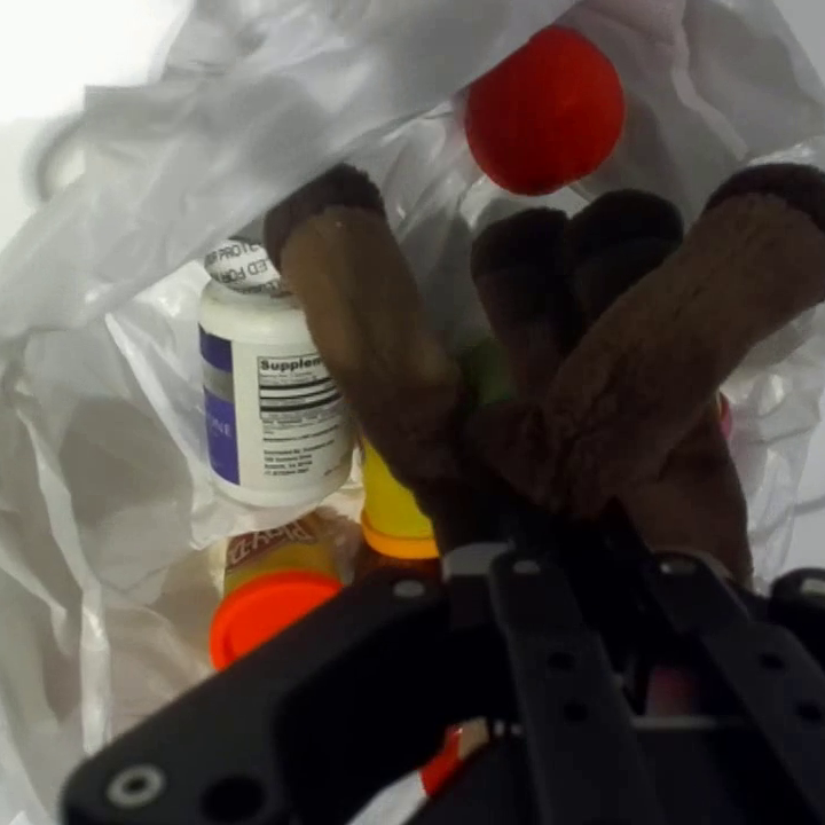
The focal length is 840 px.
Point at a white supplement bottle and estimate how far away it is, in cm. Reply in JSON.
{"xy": [284, 414], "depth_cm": 24.5}
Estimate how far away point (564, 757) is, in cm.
8.1
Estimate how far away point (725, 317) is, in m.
0.15
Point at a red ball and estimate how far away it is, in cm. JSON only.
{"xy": [547, 110], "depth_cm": 22.3}
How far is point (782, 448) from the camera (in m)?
0.28
